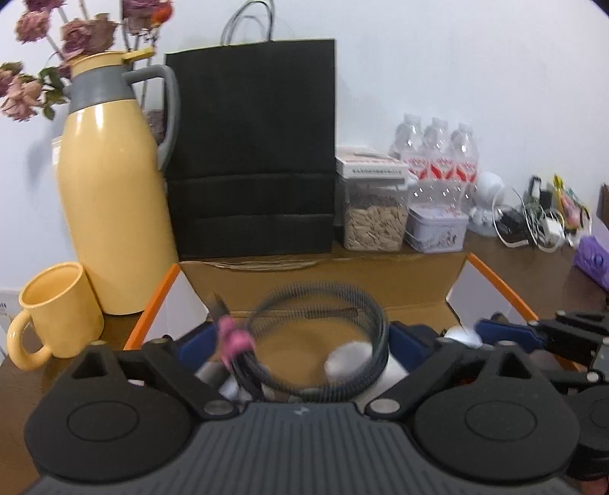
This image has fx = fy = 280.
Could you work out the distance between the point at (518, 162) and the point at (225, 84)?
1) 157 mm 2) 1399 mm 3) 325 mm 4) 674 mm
4
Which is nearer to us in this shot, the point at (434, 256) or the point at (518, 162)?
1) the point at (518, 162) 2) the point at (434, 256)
2
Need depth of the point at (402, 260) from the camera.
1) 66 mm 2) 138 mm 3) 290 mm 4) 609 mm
3
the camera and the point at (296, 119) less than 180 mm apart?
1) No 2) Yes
1
